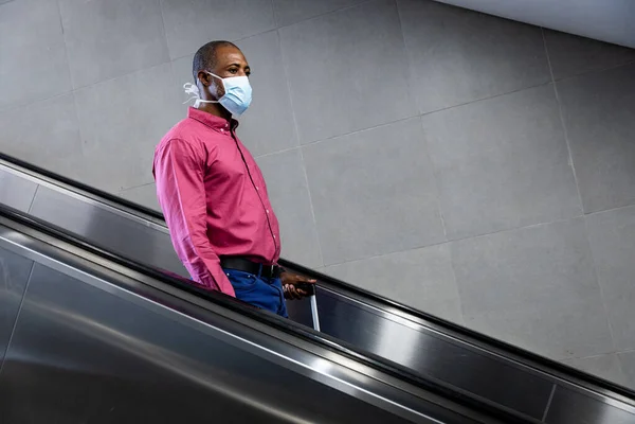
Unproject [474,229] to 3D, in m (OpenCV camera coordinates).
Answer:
(1.10, 0.12, 5.77)

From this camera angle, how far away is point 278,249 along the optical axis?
3.21 metres

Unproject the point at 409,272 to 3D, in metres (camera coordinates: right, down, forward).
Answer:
(0.65, 0.43, 5.88)

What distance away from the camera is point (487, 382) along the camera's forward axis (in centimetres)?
365

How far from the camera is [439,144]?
588cm

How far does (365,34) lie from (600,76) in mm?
1679

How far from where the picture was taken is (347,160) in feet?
19.9

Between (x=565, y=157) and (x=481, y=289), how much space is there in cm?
108

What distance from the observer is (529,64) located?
225 inches

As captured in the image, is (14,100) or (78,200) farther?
(14,100)

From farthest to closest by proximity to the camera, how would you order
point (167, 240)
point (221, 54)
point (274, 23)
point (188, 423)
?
point (274, 23) → point (167, 240) → point (221, 54) → point (188, 423)

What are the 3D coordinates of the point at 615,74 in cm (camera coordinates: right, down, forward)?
(201, -92, 555)

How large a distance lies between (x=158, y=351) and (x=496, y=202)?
12.1ft

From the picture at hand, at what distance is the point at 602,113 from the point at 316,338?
384cm

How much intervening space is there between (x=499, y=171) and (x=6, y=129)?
4.09 meters

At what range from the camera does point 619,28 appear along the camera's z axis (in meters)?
5.13

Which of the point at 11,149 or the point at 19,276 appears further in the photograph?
the point at 11,149

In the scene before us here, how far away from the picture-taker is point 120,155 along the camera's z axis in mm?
6625

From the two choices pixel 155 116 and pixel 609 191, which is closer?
pixel 609 191

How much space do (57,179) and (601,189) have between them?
3697 mm

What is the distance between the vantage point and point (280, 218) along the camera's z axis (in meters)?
6.16

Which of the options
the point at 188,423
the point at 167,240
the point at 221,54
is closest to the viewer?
the point at 188,423

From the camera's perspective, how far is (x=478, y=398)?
2166 millimetres
